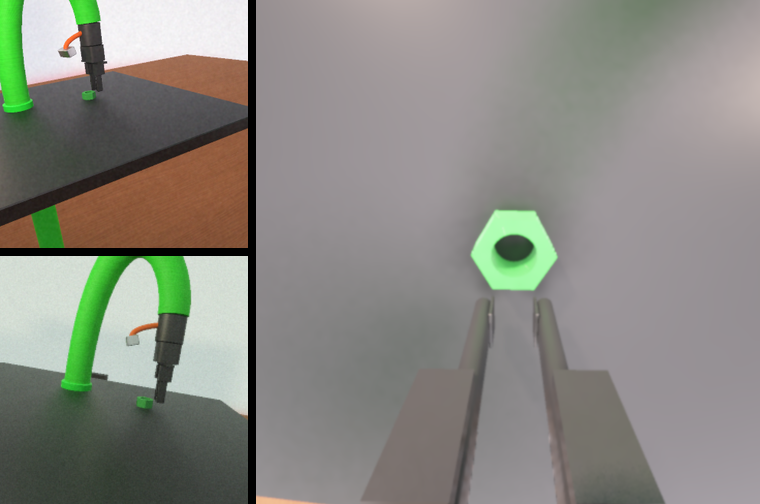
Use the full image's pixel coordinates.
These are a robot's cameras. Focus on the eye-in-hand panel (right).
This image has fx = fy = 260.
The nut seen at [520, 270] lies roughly 2.5 cm from the fingertips.
